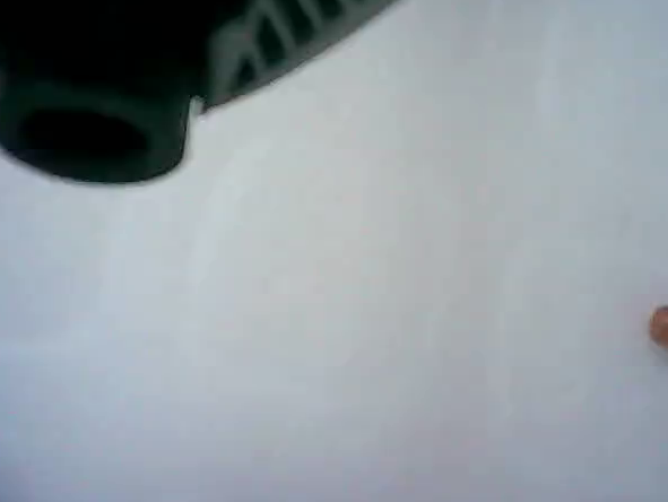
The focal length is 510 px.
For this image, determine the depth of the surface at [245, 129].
Looks like 247 millimeters.
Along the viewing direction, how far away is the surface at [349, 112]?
Roughly 243 millimeters from the viewpoint.
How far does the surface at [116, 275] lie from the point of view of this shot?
Estimated at 257 millimeters.
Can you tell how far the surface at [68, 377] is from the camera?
261 millimeters, roughly.
